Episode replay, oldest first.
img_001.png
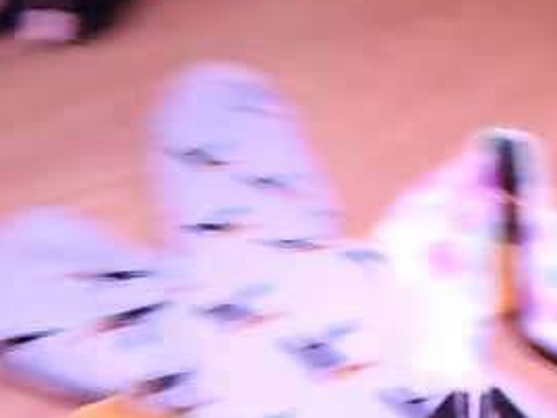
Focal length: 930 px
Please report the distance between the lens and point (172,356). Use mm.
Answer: approximately 359 mm
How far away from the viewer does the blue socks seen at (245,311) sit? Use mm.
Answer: approximately 356 mm
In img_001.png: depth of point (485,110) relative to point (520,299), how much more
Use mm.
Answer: approximately 124 mm
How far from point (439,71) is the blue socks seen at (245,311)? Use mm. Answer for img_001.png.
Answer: approximately 247 mm
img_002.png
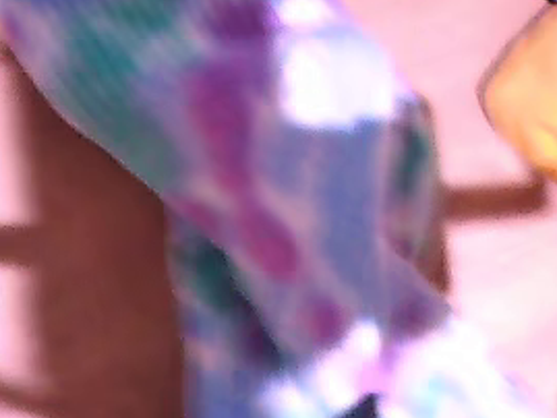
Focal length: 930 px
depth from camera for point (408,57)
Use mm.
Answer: approximately 312 mm
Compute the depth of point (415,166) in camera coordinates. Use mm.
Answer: approximately 294 mm
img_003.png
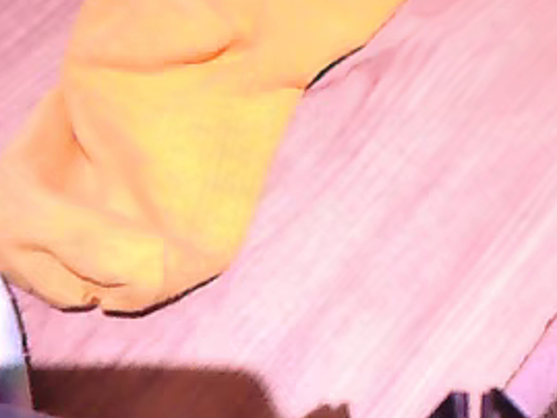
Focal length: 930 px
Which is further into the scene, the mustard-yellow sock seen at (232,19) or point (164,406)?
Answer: the mustard-yellow sock seen at (232,19)
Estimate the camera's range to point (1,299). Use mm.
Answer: approximately 256 mm
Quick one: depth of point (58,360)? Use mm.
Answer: approximately 263 mm
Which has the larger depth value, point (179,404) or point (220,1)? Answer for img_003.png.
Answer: point (220,1)
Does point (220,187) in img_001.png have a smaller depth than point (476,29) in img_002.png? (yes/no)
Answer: no
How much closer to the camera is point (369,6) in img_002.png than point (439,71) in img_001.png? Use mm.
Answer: 232 mm
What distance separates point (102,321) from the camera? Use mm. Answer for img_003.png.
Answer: approximately 268 mm
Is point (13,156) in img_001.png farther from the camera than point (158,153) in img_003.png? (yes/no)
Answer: yes
